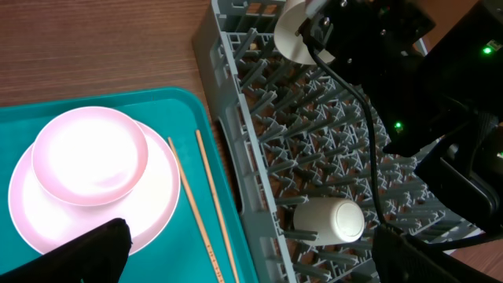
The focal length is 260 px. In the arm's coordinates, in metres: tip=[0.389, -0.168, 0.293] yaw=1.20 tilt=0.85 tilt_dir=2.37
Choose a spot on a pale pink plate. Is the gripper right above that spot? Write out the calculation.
Pale pink plate: pixel (51, 221)
Going straight down, the gripper lands at: (164, 225)
Offset right in the image ~ -0.129 m
Offset up in the image ~ 0.003 m
Image right, in the arm's axes = (cos(yaw), sin(yaw)) = (cos(1.20), sin(1.20)) = (0.362, 0.932)
Image up, in the arm's axes = (-sin(yaw), cos(yaw)) = (-0.932, 0.362)
Move = offset right * image right + offset up * image up = -0.129 * (0.362, 0.932) + 0.003 * (-0.932, 0.362) = (-0.049, -0.119) m
Target = tip + move = (0.389, -0.168) + (-0.049, -0.119) = (0.340, -0.287) m
Distance to move = sqrt((-0.049)**2 + (-0.119)**2) = 0.129 m
Lined up (within 0.02 m)? 0.129 >= 0.02, so no
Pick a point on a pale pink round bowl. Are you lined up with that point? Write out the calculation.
Pale pink round bowl: pixel (89, 154)
Going straight down, the gripper lands at: (164, 225)
Offset right in the image ~ -0.103 m
Offset up in the image ~ 0.088 m
Image right, in the arm's axes = (cos(yaw), sin(yaw)) = (cos(1.20), sin(1.20)) = (0.362, 0.932)
Image up, in the arm's axes = (-sin(yaw), cos(yaw)) = (-0.932, 0.362)
Move = offset right * image right + offset up * image up = -0.103 * (0.362, 0.932) + 0.088 * (-0.932, 0.362) = (-0.119, -0.064) m
Target = tip + move = (0.389, -0.168) + (-0.119, -0.064) = (0.270, -0.232) m
Distance to move = sqrt((-0.119)**2 + (-0.064)**2) = 0.135 m
Lined up (within 0.02 m)? 0.135 >= 0.02, so no
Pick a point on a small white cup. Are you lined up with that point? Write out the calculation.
Small white cup: pixel (328, 215)
Going straight down, the gripper lands at: (164, 225)
Offset right in the image ~ 0.199 m
Offset up in the image ~ 0.014 m
Image right, in the arm's axes = (cos(yaw), sin(yaw)) = (cos(1.20), sin(1.20)) = (0.362, 0.932)
Image up, in the arm's axes = (-sin(yaw), cos(yaw)) = (-0.932, 0.362)
Move = offset right * image right + offset up * image up = 0.199 * (0.362, 0.932) + 0.014 * (-0.932, 0.362) = (0.059, 0.191) m
Target = tip + move = (0.389, -0.168) + (0.059, 0.191) = (0.448, 0.023) m
Distance to move = sqrt(0.059**2 + 0.191**2) = 0.200 m
Lined up (within 0.02 m)? 0.200 >= 0.02, so no
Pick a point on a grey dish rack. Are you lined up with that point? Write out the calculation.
Grey dish rack: pixel (288, 115)
Going straight down, the gripper lands at: (164, 225)
Offset right in the image ~ 0.197 m
Offset up in the image ~ 0.194 m
Image right, in the arm's axes = (cos(yaw), sin(yaw)) = (cos(1.20), sin(1.20)) = (0.362, 0.932)
Image up, in the arm's axes = (-sin(yaw), cos(yaw)) = (-0.932, 0.362)
Move = offset right * image right + offset up * image up = 0.197 * (0.362, 0.932) + 0.194 * (-0.932, 0.362) = (-0.109, 0.254) m
Target = tip + move = (0.389, -0.168) + (-0.109, 0.254) = (0.280, 0.086) m
Distance to move = sqrt((-0.109)**2 + 0.254**2) = 0.276 m
Lined up (within 0.02 m)? 0.276 >= 0.02, so no
